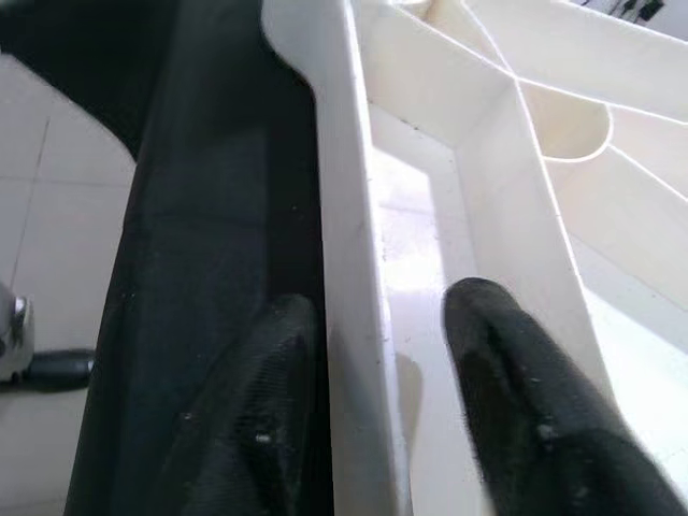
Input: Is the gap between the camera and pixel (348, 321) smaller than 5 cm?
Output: Nope.
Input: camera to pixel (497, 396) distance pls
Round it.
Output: Around 7 cm.
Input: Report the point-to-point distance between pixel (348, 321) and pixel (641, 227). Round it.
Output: Around 15 cm.
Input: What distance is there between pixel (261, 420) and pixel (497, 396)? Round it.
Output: Around 4 cm.
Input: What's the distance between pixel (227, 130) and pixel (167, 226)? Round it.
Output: Around 4 cm.
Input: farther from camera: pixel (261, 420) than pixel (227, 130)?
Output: Nope.
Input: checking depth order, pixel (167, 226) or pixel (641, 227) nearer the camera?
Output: Pixel (167, 226).
